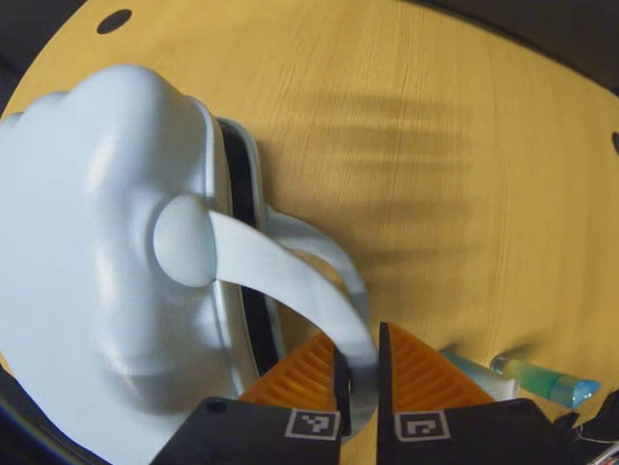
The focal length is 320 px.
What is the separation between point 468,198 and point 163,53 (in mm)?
394

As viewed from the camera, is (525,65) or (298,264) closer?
(298,264)

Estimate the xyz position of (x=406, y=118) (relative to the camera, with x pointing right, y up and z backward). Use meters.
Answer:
(0.096, 0.133, -0.285)

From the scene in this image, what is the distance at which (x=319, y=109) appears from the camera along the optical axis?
0.919 ft

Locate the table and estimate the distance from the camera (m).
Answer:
(449, 169), 0.285 m

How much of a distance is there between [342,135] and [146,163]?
0.744 ft

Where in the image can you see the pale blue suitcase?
(82, 255)

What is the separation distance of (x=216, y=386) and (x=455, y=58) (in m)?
0.42

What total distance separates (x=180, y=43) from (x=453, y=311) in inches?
17.80

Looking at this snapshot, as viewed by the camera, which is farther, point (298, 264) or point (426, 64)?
point (426, 64)

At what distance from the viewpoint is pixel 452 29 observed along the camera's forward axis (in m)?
0.29

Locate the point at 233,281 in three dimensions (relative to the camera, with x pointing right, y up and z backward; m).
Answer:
(-0.027, -0.019, -0.103)

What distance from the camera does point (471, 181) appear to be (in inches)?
11.26

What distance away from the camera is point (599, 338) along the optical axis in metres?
0.29

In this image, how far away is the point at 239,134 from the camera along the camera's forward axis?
0.609 feet

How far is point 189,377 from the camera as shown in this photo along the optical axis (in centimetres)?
9.8

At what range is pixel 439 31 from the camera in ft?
0.95

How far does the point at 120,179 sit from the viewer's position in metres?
0.08
